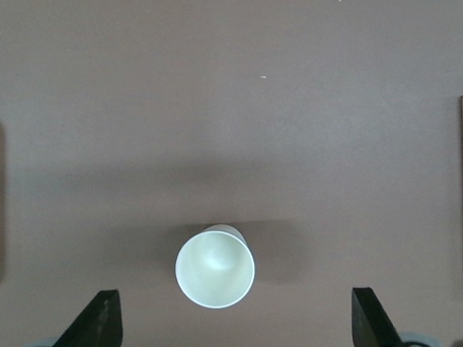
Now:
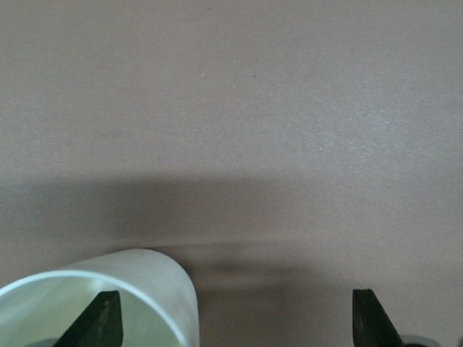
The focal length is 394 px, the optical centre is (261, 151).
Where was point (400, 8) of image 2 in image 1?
[332, 117]
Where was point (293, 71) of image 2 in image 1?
[285, 146]
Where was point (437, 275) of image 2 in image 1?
[348, 232]
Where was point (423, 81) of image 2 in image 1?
[342, 149]
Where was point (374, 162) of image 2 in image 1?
[320, 185]
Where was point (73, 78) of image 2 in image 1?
[189, 152]
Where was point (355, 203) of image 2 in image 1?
[312, 203]
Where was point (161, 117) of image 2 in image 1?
[228, 168]
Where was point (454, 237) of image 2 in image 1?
[355, 216]
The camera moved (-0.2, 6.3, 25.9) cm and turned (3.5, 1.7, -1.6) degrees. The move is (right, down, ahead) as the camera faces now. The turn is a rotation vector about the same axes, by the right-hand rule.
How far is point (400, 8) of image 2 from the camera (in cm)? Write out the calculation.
In image 1: (332, 117)
Lens distortion: small
With the camera's turn undone = (332, 117) rotated by (-3.5, -1.7, 1.6) degrees = (320, 143)
Parallax in y = 143 − 8 = 135 px
Pixels from centre = 143 − 151 = -8 px
Depth = (focal length × move down − pixels from centre × move ahead) ÷ parallax = (394 × 6.3 − (-8) × 25.9) ÷ 135 = (2482.2 − (-207.2)) ÷ 135 = 2689.4 ÷ 135 = 19.9 cm
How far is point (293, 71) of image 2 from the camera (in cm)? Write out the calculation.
In image 1: (285, 146)
Lens distortion: small
With the camera's turn undone = (285, 146) rotated by (-3.5, -1.7, 1.6) degrees = (273, 171)
Parallax in y = 171 − 71 = 100 px
Pixels from centre = 171 − 151 = 20 px
Depth = (focal length × move down − pixels from centre × move ahead) ÷ parallax = (394 × 6.3 − 20 × 25.9) ÷ 100 = (2482.2 − 518) ÷ 100 = 1964.2 ÷ 100 = 19.6 cm
